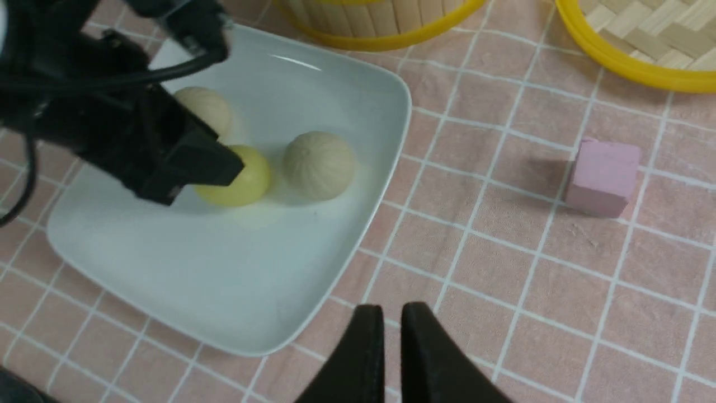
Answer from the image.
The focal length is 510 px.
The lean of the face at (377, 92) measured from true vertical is 54 degrees.
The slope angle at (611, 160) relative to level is 2 degrees.
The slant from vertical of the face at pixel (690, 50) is 75 degrees.
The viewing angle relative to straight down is 25 degrees.
